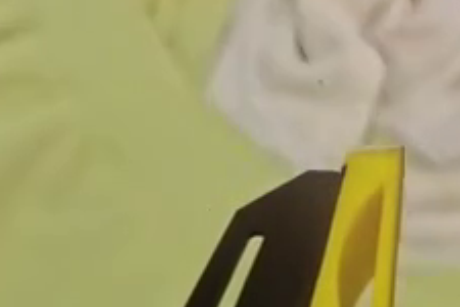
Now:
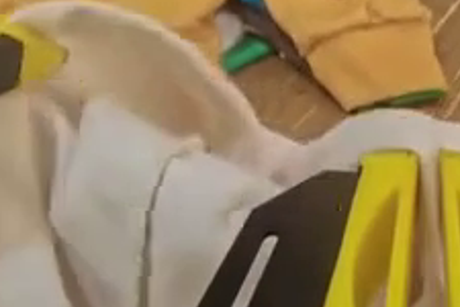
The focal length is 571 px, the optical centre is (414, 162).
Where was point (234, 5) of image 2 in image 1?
out of view
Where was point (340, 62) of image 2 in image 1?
out of view
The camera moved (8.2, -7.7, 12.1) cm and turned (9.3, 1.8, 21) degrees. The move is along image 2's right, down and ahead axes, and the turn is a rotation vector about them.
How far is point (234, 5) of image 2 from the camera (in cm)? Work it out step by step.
Match in image 1: out of view, so can't triangulate
Depth by eye: about 51.1 cm
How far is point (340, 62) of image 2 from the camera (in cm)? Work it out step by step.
Match in image 1: out of view, so can't triangulate
Depth by eye: about 46.5 cm
